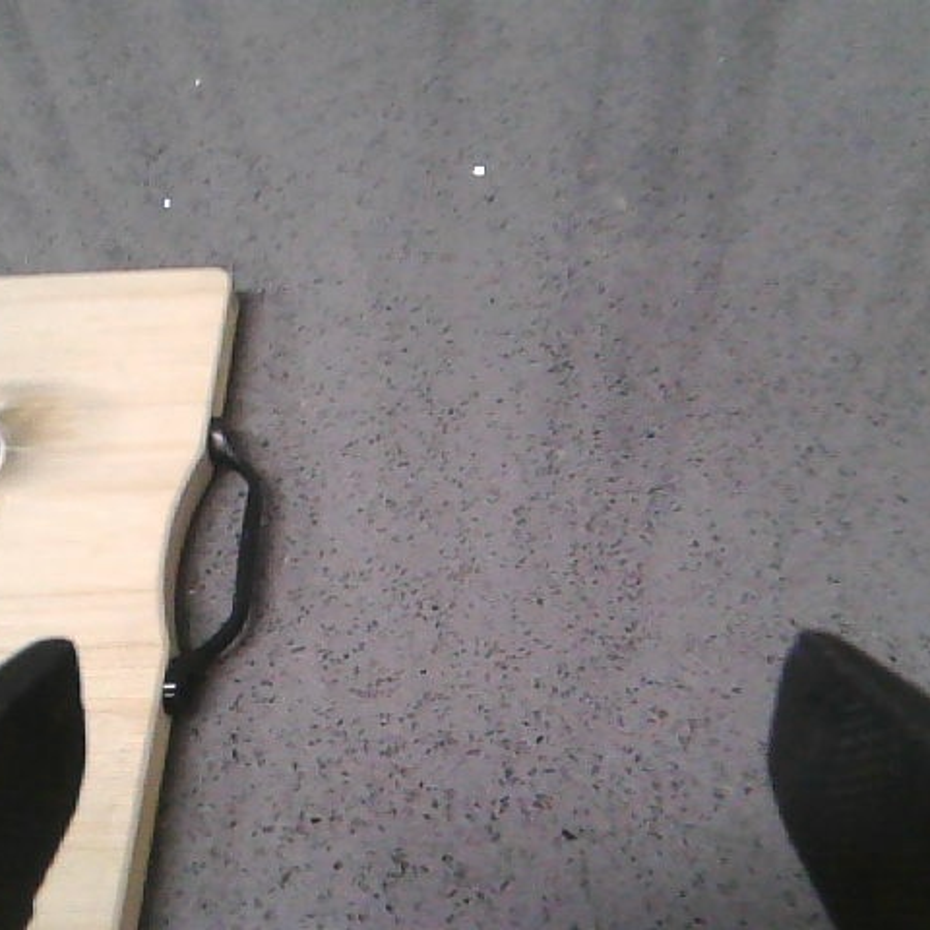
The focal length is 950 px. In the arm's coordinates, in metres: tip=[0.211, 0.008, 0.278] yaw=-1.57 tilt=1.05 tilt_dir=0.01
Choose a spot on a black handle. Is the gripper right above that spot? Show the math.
Black handle: pixel (190, 663)
Where the gripper would land: below the image
Gap right in the image ≈ -0.082 m
Gap up in the image ≈ 0.087 m
Image right, in the arm's axes = (cos(yaw), sin(yaw)) = (cos(-1.57), sin(-1.57)) = (0.001, -1.000)
Image up, in the arm's axes = (-sin(yaw), cos(yaw)) = (1.000, 0.001)
Move = gap right × image right + gap up × image up = -0.082 × (0.001, -1.000) + 0.087 × (1.000, 0.001) = (0.087, 0.082) m
Goal = tip + move = (0.211, 0.008) + (0.087, 0.082) = (0.298, 0.090) m
Length of the move = √(0.087² + 0.082²) = 0.120 m
Lined up (within 0.02 m)? 0.120 ≥ 0.02, so no
